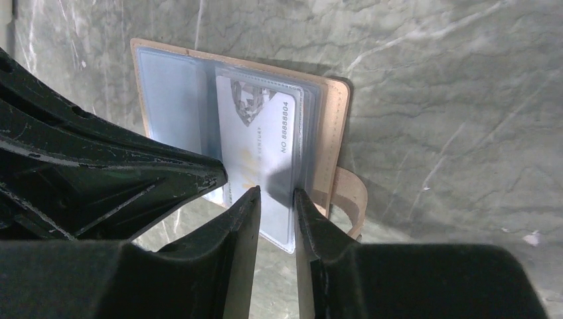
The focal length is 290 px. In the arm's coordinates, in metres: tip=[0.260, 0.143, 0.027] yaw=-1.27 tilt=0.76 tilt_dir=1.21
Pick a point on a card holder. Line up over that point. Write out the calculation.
Card holder: pixel (172, 82)
Going straight down, the gripper lands at: (281, 190)
Error right in the picture ≈ -0.085 m
Error up in the picture ≈ 0.047 m
Picture right, in the arm's axes = (cos(yaw), sin(yaw)) = (cos(-1.27), sin(-1.27)) = (0.296, -0.955)
Picture up, in the arm's axes = (-sin(yaw), cos(yaw)) = (0.955, 0.296)
Move = error right · picture right + error up · picture up = -0.085 · (0.296, -0.955) + 0.047 · (0.955, 0.296) = (0.020, 0.095) m
New position = tip + move = (0.260, 0.143) + (0.020, 0.095) = (0.280, 0.238) m
Distance to move = √(0.020² + 0.095²) = 0.097 m
Lined up before the move (within 0.02 m)? 0.097 ≥ 0.02, so no
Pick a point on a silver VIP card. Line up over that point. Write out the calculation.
Silver VIP card: pixel (257, 109)
Going straight down, the gripper lands at: (281, 190)
Error right in the picture ≈ -0.012 m
Error up in the picture ≈ 0.042 m
Picture right, in the arm's axes = (cos(yaw), sin(yaw)) = (cos(-1.27), sin(-1.27)) = (0.296, -0.955)
Picture up, in the arm's axes = (-sin(yaw), cos(yaw)) = (0.955, 0.296)
Move = error right · picture right + error up · picture up = -0.012 · (0.296, -0.955) + 0.042 · (0.955, 0.296) = (0.037, 0.024) m
New position = tip + move = (0.260, 0.143) + (0.037, 0.024) = (0.297, 0.167) m
Distance to move = √(0.037² + 0.024²) = 0.044 m
Lined up before the move (within 0.02 m)? 0.044 ≥ 0.02, so no
